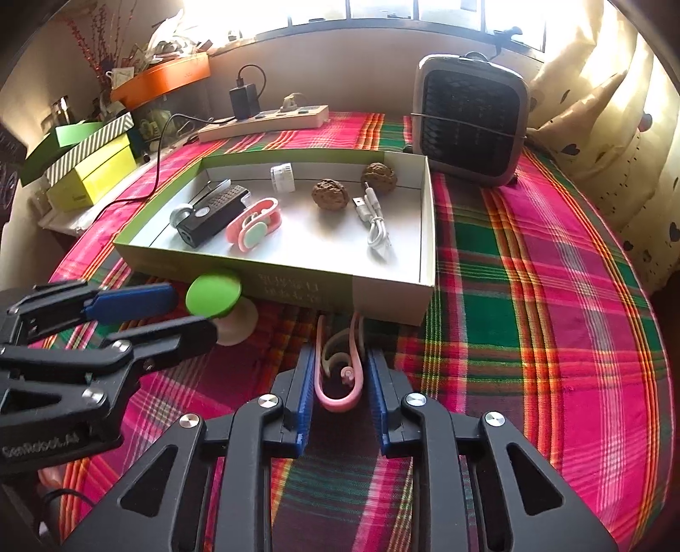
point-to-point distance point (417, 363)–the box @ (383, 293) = 0.041m.
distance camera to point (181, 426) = 0.060m.
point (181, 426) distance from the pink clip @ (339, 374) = 0.075m.
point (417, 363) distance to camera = 0.123m.
